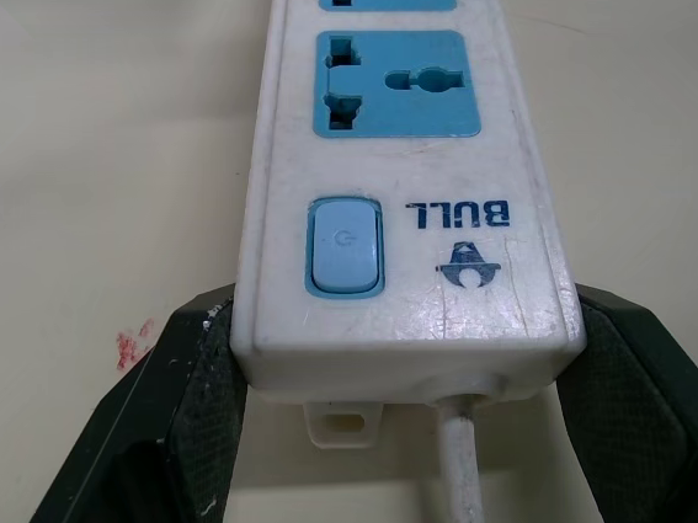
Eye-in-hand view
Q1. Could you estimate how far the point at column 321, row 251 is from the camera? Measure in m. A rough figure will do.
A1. ~0.08 m

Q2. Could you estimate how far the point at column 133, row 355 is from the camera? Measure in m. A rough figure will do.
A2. ~0.11 m

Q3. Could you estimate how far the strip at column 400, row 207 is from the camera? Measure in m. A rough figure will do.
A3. ~0.09 m

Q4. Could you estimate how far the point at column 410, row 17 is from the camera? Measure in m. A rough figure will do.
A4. ~0.11 m

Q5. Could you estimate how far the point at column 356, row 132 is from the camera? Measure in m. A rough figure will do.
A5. ~0.10 m

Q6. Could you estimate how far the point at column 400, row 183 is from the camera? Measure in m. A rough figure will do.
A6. ~0.09 m

